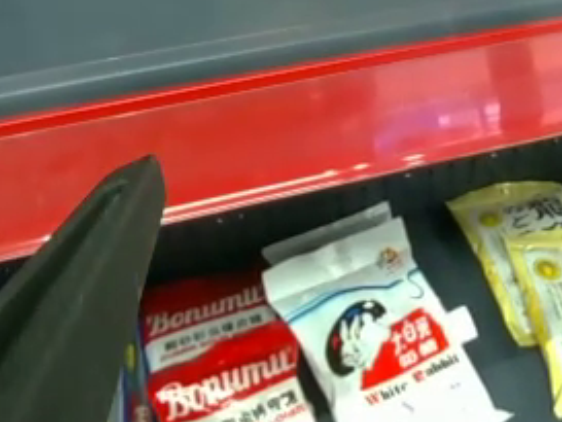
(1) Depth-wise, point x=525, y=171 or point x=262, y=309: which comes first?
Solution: Point x=262, y=309.
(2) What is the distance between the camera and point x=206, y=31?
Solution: 22.5cm.
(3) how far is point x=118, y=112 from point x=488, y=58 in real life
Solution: 11.8cm.
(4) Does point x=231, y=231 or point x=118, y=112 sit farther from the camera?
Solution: Point x=231, y=231.
